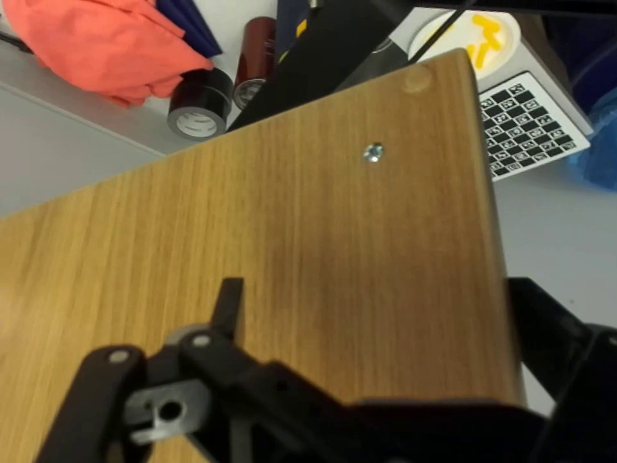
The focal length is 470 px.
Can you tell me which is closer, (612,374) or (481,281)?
(612,374)

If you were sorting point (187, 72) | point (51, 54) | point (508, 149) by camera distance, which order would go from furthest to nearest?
point (508, 149) > point (187, 72) > point (51, 54)

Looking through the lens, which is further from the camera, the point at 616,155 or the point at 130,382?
the point at 616,155

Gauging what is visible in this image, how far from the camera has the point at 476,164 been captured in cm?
15.7

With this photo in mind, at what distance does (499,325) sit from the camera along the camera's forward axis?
0.14m

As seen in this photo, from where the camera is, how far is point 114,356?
103mm

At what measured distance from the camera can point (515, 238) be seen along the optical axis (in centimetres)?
143.4

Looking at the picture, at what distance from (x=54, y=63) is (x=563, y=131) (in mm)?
994

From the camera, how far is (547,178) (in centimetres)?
145.0

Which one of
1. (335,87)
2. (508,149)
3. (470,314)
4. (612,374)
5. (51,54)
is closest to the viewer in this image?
(612,374)

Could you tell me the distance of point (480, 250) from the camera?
147 millimetres

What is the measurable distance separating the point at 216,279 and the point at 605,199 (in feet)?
4.90

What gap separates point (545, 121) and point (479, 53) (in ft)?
0.79

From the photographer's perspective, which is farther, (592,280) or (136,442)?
(592,280)

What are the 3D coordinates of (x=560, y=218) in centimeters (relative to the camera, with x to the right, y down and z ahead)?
(72.7, -3.6, 141.4)

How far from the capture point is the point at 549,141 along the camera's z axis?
3.428 feet

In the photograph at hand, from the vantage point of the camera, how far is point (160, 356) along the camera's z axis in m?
0.12

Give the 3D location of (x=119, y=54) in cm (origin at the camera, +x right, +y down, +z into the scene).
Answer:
(-32.5, -30.3, 79.1)

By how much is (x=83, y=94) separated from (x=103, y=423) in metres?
0.97

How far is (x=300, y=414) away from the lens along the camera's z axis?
0.08 meters

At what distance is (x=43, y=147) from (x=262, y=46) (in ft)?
1.45

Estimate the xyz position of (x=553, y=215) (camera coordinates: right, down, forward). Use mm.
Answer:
(711, -48, 1421)

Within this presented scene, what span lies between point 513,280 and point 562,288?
1380 mm
